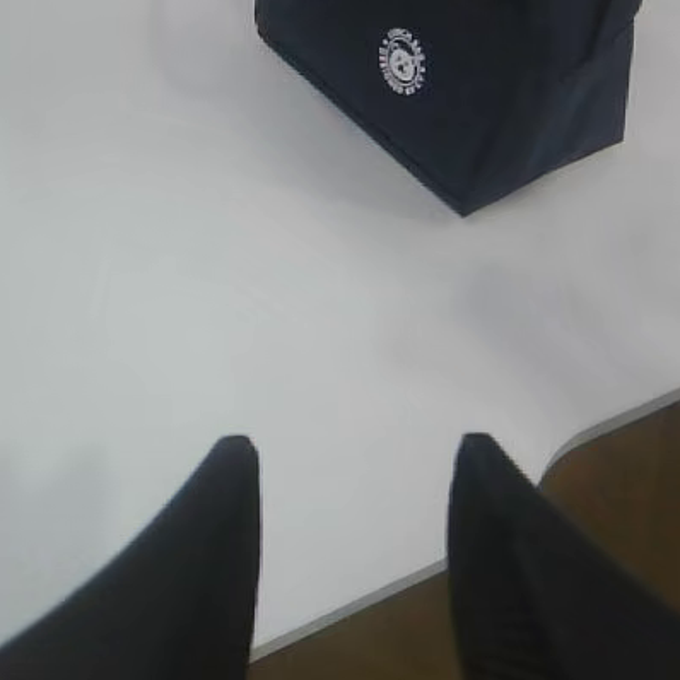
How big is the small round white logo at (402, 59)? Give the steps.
Real size ≈ 3.5 cm
Endpoints: (402, 29), (402, 94)
Apparent size = 94 - 29 = 65 px
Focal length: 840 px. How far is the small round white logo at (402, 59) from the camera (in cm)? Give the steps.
Depth = focal length * real size / apparent size = 840 * 3.5 / 65 = 45.2 cm
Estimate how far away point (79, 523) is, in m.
0.36
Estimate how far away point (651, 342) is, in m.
0.42
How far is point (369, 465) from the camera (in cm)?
37.9
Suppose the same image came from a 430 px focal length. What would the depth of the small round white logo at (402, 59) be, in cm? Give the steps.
Depth = focal length * real size / apparent size = 430 * 3.5 / 65 = 23.2 cm
